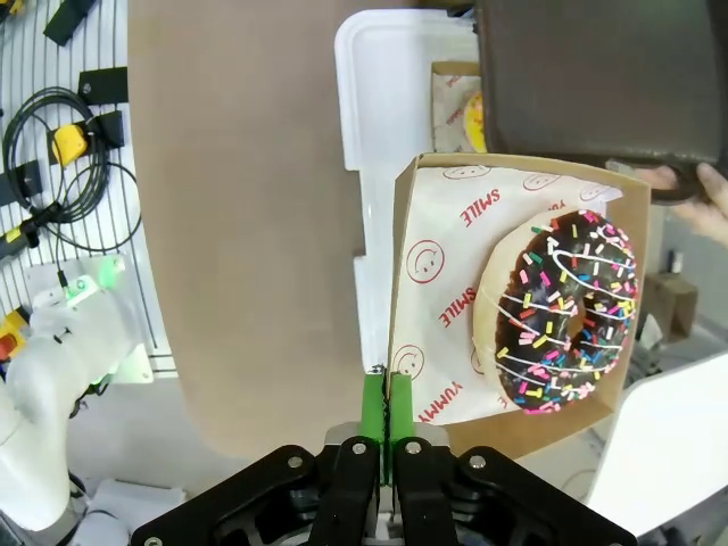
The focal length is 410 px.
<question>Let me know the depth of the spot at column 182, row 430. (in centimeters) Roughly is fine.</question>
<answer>Its depth is about 154 centimeters.</answer>
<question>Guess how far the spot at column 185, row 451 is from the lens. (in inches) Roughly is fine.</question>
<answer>Close to 62 inches.</answer>
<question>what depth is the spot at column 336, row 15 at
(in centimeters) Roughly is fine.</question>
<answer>It's roughly 40 centimeters from the lens.</answer>
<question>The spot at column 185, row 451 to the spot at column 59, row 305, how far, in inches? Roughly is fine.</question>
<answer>The distance is about 51 inches.</answer>
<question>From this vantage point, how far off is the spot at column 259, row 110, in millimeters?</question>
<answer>Approximately 429 millimeters.</answer>
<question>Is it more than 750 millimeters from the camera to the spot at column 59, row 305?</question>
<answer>no</answer>
